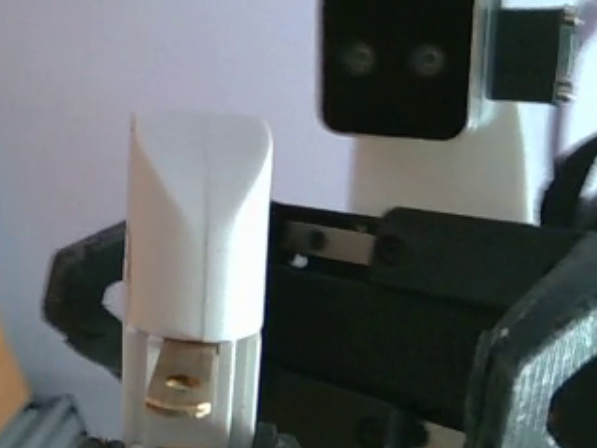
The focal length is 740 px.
From where the picture was taken, the white plug seen at x=200, y=213 is about 7.6 cm away.
Measured from the camera, point x=57, y=409 is 72.0 cm away.
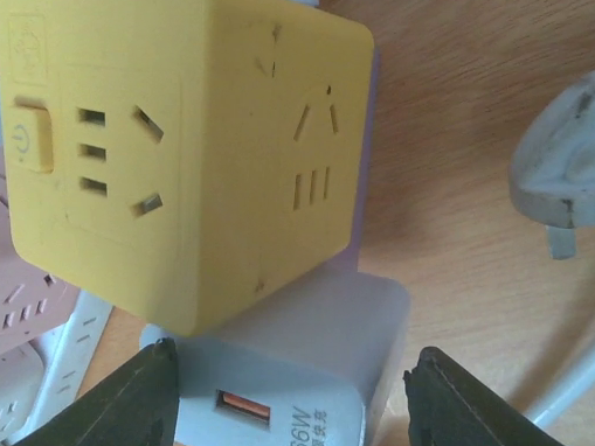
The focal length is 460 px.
From where the picture was taken, point x=454, y=116 is about 13.8 cm away.
Measured from the camera, the yellow cube socket seen at x=179, y=141 is 7.0 cm away.
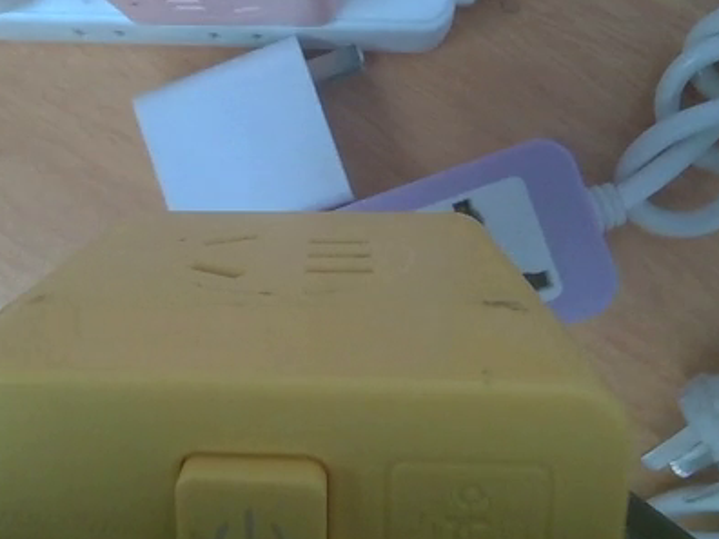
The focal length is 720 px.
From where the picture was taken, point x=157, y=240 is about 9.5 cm away.
Measured from the camera, the yellow cube plug seen at x=269, y=403 is 5.5 cm away.
